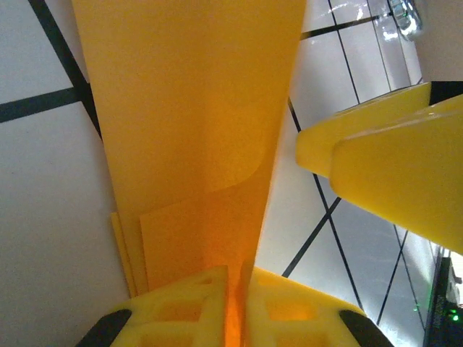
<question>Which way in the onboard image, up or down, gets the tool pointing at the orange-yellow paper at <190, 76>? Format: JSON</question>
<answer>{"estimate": "up"}</answer>
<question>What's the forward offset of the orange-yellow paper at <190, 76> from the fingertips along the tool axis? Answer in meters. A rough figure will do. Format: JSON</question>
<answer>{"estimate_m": 0.04}</answer>
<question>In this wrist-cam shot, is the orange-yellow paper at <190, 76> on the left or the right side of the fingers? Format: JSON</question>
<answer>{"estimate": "left"}</answer>
